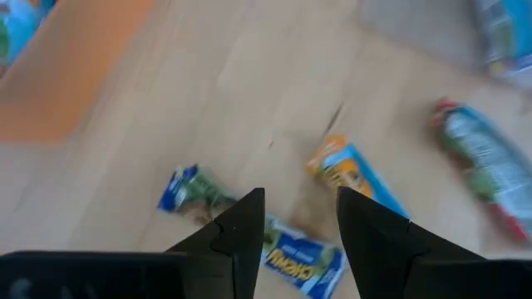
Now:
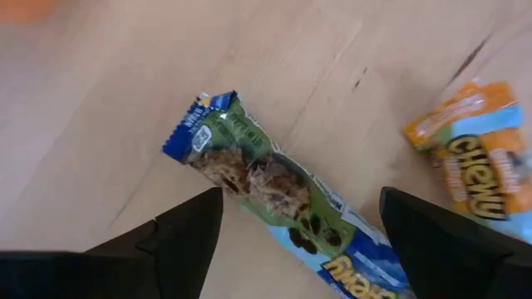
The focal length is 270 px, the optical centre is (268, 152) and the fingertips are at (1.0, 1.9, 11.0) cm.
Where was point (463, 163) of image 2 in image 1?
[333, 181]
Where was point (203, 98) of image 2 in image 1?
[178, 170]
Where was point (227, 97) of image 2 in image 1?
[192, 168]
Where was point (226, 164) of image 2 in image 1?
[198, 207]
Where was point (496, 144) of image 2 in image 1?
[344, 168]
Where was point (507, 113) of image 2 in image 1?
[344, 151]
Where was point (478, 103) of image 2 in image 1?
[333, 146]
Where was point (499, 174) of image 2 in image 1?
[348, 185]
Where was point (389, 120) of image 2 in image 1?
[294, 161]
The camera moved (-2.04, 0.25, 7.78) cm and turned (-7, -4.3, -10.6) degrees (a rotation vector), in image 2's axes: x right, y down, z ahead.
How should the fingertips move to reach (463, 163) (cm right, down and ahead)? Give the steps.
In image 1: (333, 181)
Lens distortion: small
Without the rotation = (333, 181) rotated by (7, 4.3, 10.6) degrees = (351, 162)
Shift in x = 351 - 463 = -112 px
Pixels from centre = 351 - 268 = 83 px
Depth = (focal length * move right - pixels from centre * move ahead) / shift = (270 * (-2.04) - 83 * 7.78) / (-112) = (-550.8 - 645.74) / (-112) = -1196.54 / (-112) = 10.7 cm
Right of the camera = (x - centre x) * depth / focal length = (463 - 268) * 10.7 / 270 = 7.7 cm
Down from the camera = (y - centre y) * depth / focal length = (163 - 152) * 10.7 / 270 = 0.4 cm
Offset = (right, down, depth) - fingertips = (7.7, 0.4, 10.7) - (1.0, 1.9, 11.0) = (6.7, -1.5, -0.3) cm
Between the fingers? no
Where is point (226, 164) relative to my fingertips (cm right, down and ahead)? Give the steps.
In image 1: (198, 207)
Lens distortion: small
Without the rotation = (198, 207) rotated by (7, 4.3, 10.6) degrees = (214, 161)
Shift in x = 214 - 226 = -12 px
Pixels from centre = 214 - 268 = -54 px
Depth = (focal length * move right - pixels from centre * move ahead) / shift = (270 * (-2.04) - (-54) * 7.78) / (-12) = (-550.8 - (-420.12)) / (-12) = -130.68 / (-12) = 10.9 cm
Right of the camera = (x - centre x) * depth / focal length = (226 - 268) * 10.9 / 270 = -1.7 cm
Down from the camera = (y - centre y) * depth / focal length = (164 - 152) * 10.9 / 270 = 0.5 cm
Offset = (right, down, depth) - fingertips = (-1.7, 0.5, 10.9) - (1.0, 1.9, 11.0) = (-2.7, -1.4, -0.1) cm
Between the fingers? maybe
